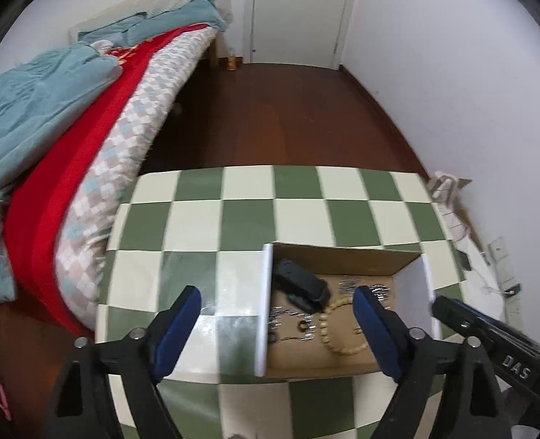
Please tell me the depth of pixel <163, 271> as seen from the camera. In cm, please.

Around 24 cm

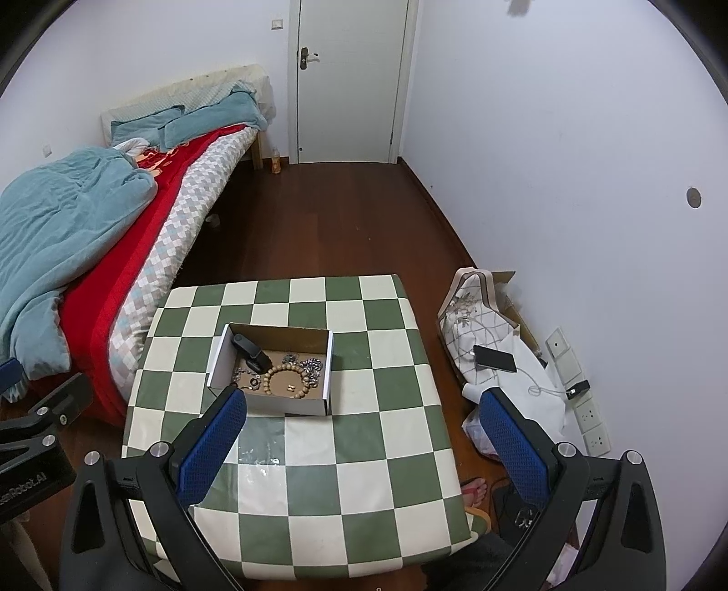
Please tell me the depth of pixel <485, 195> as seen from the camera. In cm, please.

Around 108 cm

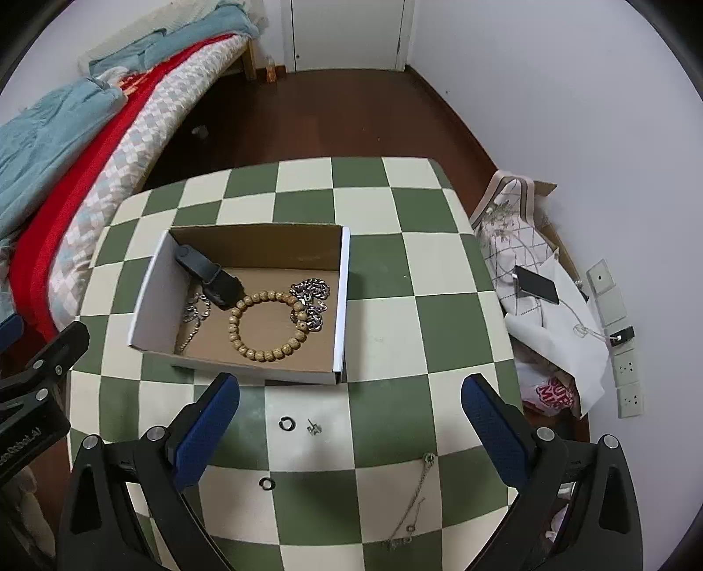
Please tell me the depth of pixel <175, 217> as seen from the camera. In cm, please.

Around 30 cm

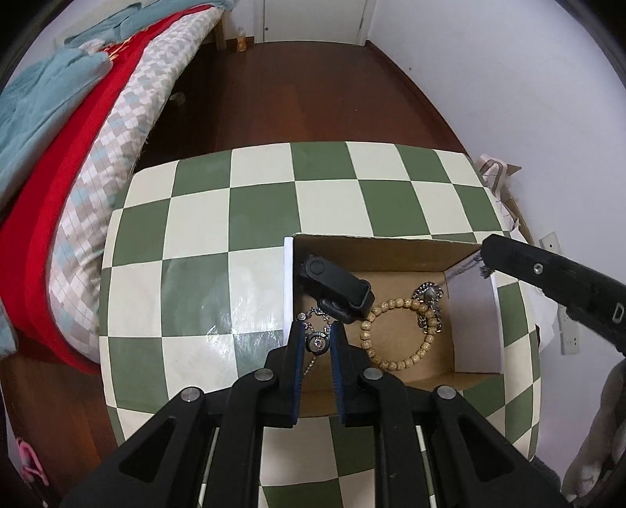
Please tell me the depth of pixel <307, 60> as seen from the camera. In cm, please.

Around 115 cm

